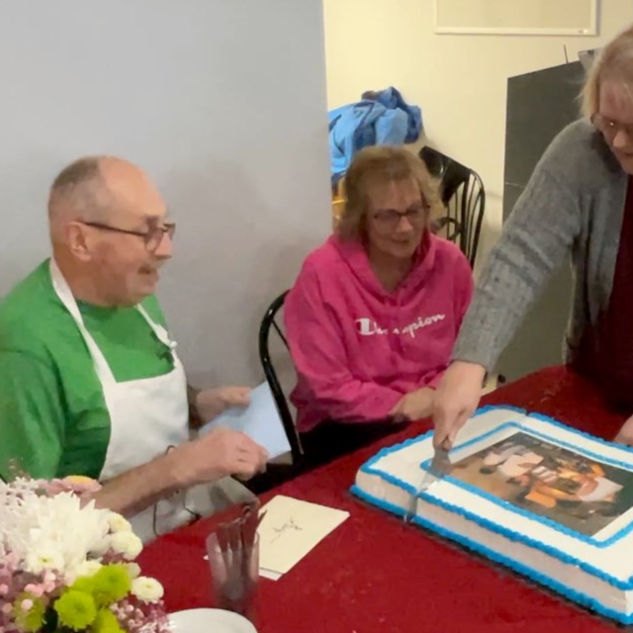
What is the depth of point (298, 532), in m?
1.207
